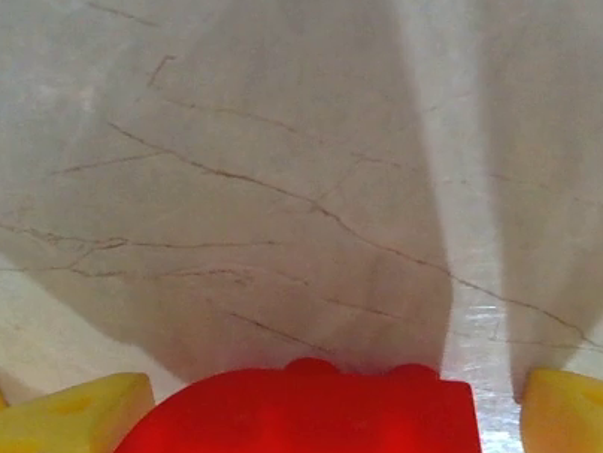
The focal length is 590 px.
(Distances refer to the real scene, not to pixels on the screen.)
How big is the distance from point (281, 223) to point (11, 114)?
1.43 inches

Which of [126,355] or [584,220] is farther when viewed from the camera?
[126,355]

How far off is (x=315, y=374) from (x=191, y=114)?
4.0 cm

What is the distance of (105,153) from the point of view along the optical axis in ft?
0.24

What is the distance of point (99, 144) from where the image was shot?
0.243 ft

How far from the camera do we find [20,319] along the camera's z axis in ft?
0.31

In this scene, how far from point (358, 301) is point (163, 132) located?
36mm

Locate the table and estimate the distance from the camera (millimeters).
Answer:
(335,45), 63 millimeters

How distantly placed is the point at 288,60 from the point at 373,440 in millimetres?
46

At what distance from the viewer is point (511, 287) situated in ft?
0.26

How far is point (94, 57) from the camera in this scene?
6.7 centimetres

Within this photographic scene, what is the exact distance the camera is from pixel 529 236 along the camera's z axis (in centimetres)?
7.5

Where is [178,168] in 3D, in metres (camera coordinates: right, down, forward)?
(-0.016, -0.007, 0.075)

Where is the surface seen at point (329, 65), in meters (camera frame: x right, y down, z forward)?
(0.003, -0.018, 0.064)

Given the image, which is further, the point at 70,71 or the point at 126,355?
the point at 126,355

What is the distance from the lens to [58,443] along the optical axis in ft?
0.24

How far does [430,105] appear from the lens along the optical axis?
0.216ft
